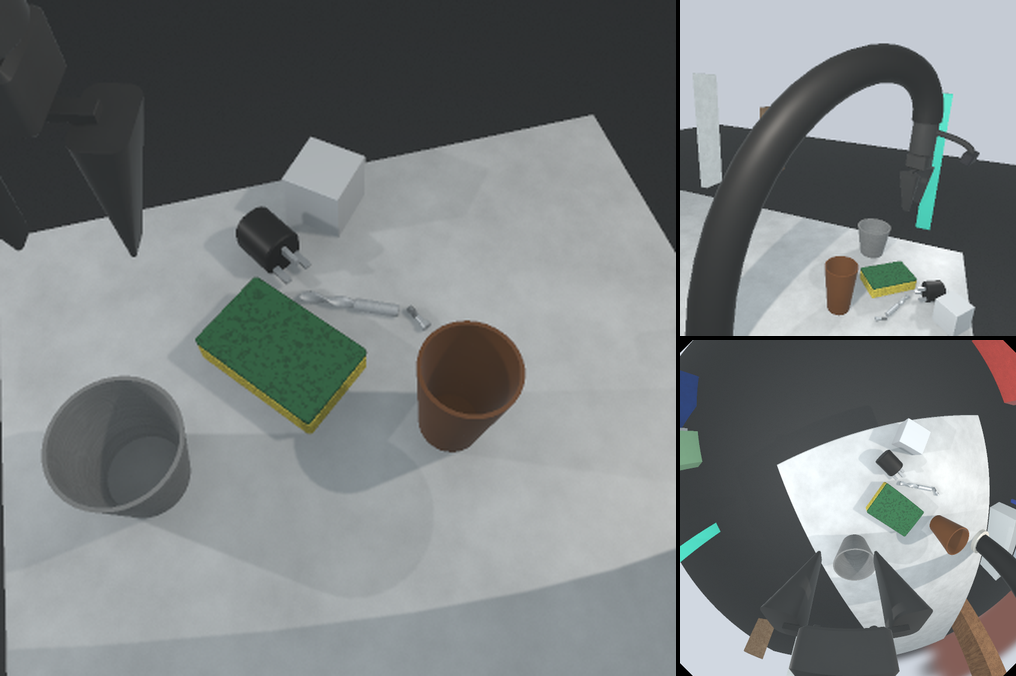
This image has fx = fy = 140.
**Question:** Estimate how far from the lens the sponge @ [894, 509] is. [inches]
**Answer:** About 11.5 in

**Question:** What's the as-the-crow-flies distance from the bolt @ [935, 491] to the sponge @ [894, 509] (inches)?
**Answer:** About 4.8 in

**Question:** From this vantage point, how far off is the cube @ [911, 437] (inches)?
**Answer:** About 8.8 in

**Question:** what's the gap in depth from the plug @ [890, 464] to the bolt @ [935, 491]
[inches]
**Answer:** About 1.9 in

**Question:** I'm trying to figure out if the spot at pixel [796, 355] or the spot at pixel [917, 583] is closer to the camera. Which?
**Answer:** The spot at pixel [917, 583]

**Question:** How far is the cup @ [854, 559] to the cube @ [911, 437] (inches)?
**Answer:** About 12.1 in

